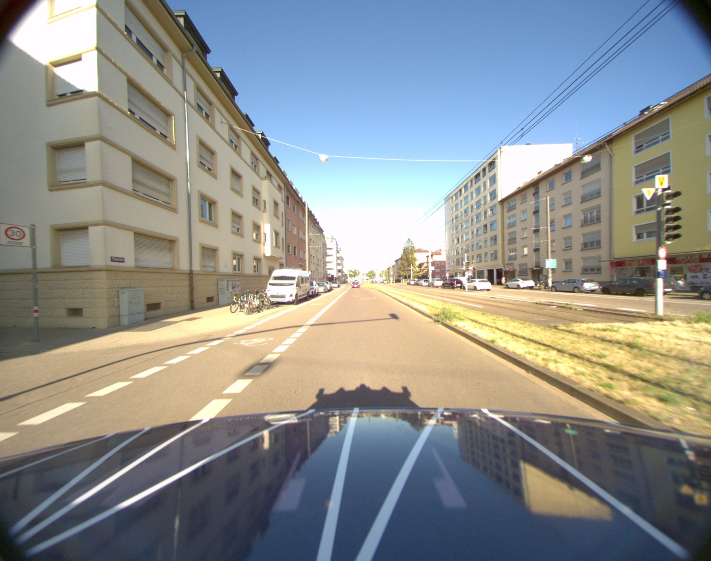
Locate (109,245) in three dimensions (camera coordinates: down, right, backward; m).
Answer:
(-1.38, -9.01, -9.09)

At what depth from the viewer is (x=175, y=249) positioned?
1230 cm

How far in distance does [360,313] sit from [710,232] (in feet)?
88.5

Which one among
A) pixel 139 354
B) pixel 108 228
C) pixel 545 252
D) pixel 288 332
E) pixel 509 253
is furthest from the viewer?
pixel 509 253

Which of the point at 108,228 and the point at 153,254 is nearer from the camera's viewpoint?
the point at 108,228

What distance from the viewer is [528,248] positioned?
1494 inches

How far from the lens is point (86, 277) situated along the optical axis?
29.4 ft

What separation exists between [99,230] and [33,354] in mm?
4349

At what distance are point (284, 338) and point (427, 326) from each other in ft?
16.2

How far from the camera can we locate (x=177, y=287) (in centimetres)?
1240

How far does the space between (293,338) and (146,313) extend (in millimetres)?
7838

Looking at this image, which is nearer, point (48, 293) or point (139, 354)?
point (139, 354)

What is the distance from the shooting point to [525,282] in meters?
32.3

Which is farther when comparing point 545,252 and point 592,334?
point 545,252

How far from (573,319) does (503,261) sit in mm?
39898

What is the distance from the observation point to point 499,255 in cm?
4517

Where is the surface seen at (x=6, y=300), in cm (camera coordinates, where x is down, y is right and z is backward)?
(66, -1379, -983)

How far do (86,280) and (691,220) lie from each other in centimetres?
3746

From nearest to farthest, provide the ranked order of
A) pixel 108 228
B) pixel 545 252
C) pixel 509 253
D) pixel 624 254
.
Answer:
1. pixel 108 228
2. pixel 624 254
3. pixel 545 252
4. pixel 509 253

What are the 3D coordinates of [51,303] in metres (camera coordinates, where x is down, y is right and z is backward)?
(0.74, -11.45, -9.38)

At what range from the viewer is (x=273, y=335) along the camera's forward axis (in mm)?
7966

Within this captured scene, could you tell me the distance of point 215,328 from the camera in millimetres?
9290

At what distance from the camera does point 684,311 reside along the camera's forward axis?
1212 centimetres
